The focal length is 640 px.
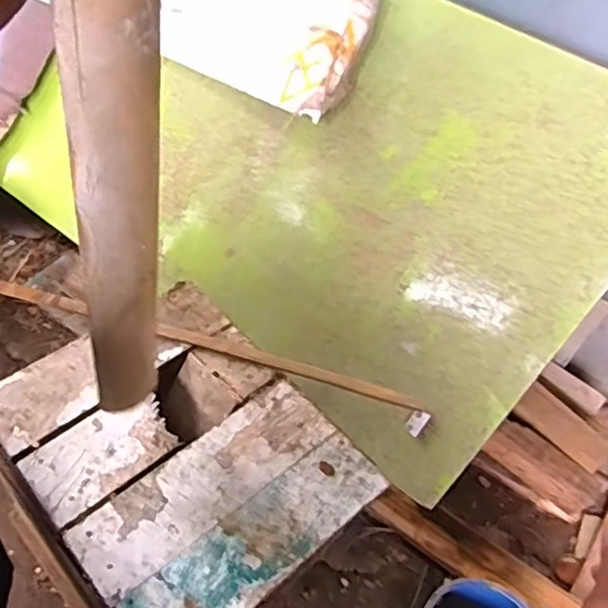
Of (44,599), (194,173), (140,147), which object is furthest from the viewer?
(194,173)

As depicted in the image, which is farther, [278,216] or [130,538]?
[278,216]

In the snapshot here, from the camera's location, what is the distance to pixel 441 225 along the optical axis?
92.6 cm

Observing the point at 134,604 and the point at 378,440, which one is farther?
the point at 378,440

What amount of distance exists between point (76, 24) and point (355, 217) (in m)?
0.681

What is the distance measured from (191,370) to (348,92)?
48.2cm

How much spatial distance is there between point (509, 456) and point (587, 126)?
488mm

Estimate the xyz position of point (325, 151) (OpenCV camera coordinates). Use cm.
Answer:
(2.7, -22.3, 97.7)

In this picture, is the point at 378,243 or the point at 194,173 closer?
the point at 378,243

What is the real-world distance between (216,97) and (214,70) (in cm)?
4.0

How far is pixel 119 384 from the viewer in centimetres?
52.9

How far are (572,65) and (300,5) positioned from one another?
36.9cm

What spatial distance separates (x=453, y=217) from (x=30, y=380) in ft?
1.947

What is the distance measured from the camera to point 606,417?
122.6 centimetres

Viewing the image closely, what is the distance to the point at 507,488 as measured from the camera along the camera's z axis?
42.66 inches

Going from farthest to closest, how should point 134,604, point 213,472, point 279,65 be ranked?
point 279,65 → point 213,472 → point 134,604

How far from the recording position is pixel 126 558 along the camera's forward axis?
22.01 inches

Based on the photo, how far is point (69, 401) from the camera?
644mm

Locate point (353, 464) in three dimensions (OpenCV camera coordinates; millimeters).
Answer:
(49, 167, 666)

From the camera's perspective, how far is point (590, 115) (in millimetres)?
868

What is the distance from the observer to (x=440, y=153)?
2.998ft

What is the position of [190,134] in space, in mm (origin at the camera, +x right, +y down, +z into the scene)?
(-194, -285, 1080)

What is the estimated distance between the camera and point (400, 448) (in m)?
0.945
